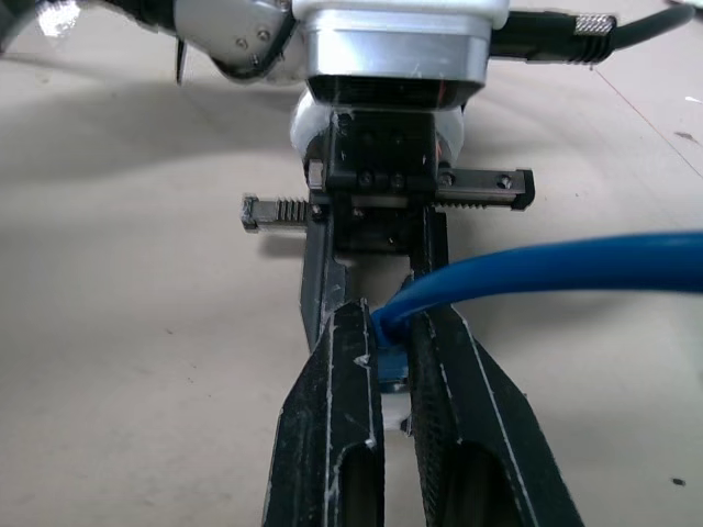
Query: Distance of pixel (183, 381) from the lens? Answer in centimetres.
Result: Maybe 14 centimetres.
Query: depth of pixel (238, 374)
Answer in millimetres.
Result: About 144 millimetres.
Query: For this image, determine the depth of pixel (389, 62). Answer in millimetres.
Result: I'd estimate 86 millimetres.
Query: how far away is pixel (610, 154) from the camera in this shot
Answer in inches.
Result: I'd say 9 inches.
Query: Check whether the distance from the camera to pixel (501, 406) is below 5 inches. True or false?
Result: true
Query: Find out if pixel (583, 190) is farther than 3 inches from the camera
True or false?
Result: true
